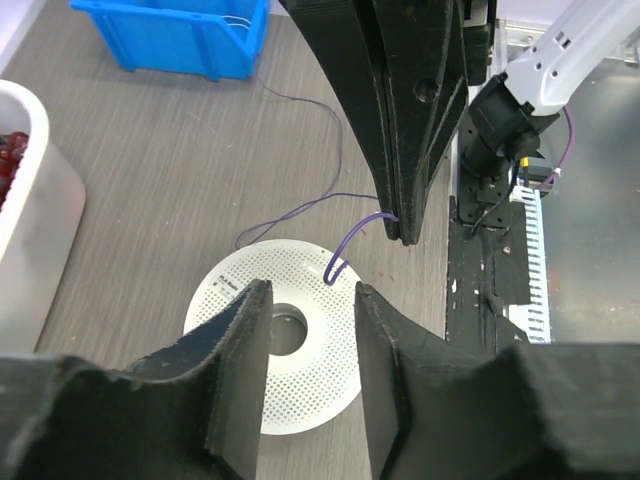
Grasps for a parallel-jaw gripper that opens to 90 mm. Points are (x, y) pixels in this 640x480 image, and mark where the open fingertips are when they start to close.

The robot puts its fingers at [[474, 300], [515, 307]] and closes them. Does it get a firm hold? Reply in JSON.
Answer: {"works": true}

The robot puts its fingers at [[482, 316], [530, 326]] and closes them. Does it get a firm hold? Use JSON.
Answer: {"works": false, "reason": "misses"}

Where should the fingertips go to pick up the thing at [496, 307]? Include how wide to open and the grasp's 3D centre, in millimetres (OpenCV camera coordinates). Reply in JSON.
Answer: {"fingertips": [[492, 320], [495, 291]], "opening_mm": 38, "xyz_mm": [215, 79, 484]}

